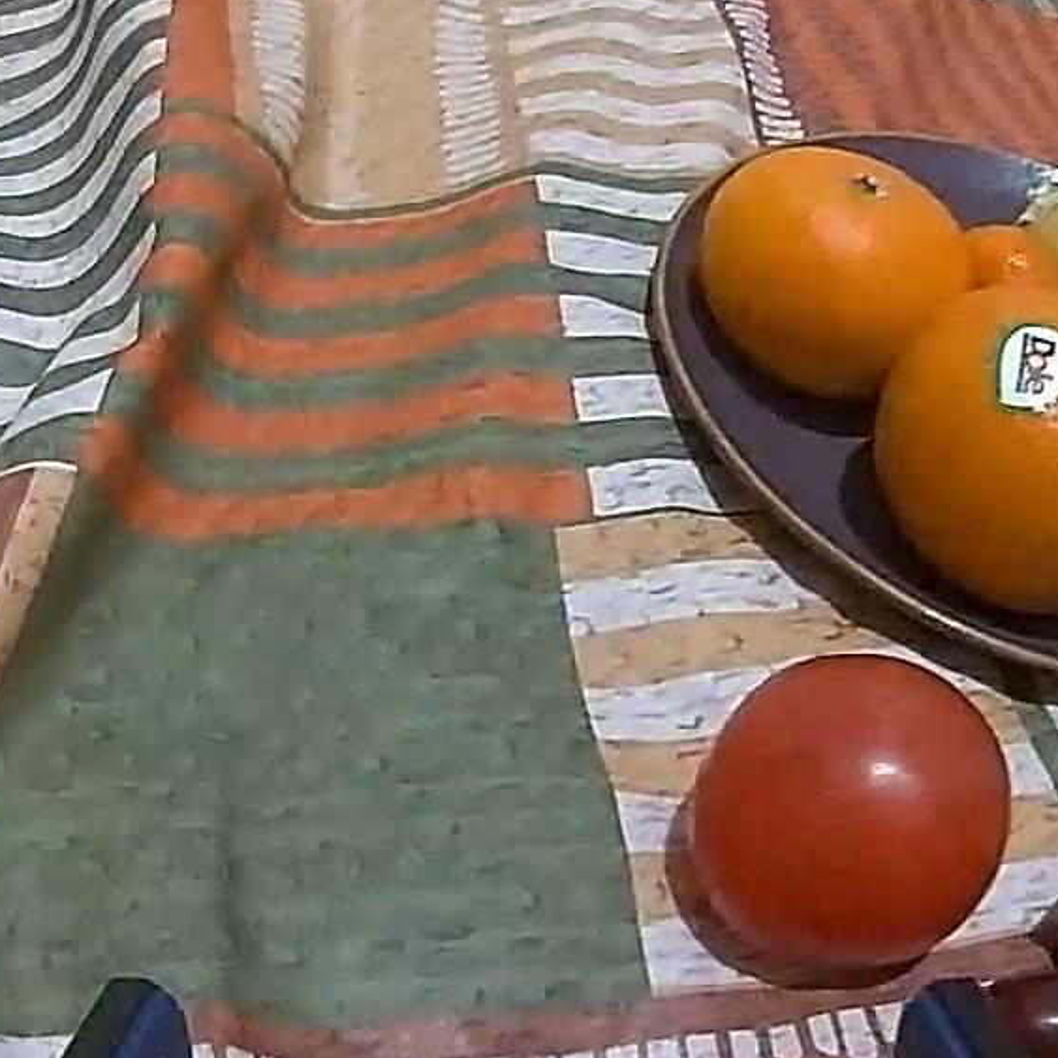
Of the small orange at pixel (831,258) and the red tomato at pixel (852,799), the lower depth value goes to the red tomato.
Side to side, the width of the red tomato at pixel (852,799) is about 5 centimetres.
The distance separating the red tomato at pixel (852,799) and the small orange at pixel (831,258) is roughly 13 centimetres.
